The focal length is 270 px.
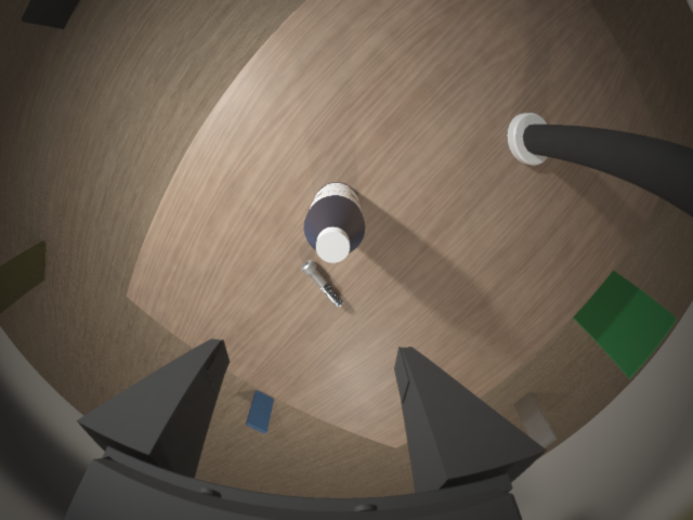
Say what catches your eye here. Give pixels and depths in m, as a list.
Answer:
- bottle [337,218]: 0.265 m
- bolt [322,282]: 0.449 m

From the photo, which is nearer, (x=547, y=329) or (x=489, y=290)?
(x=489, y=290)

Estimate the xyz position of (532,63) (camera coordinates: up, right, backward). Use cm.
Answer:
(33.9, 32.0, -30.8)

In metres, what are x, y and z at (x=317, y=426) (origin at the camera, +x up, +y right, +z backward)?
(-1.232, -0.213, -1.767)

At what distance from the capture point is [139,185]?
1.042 m

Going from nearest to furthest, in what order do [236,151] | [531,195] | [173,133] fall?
[236,151]
[531,195]
[173,133]

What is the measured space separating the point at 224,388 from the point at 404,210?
1.770 m

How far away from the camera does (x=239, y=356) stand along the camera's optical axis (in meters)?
0.545

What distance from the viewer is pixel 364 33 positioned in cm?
30.6

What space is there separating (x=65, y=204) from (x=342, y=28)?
6.228 feet

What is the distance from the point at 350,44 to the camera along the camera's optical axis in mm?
314

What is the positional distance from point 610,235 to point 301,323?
74.3cm

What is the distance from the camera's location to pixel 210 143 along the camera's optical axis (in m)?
0.369

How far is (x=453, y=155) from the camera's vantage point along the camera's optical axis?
384 millimetres

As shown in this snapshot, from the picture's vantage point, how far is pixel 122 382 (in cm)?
167.2

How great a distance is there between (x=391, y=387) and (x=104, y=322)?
2.021 meters

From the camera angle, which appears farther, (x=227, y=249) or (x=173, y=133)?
(x=173, y=133)

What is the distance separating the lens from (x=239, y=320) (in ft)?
1.652
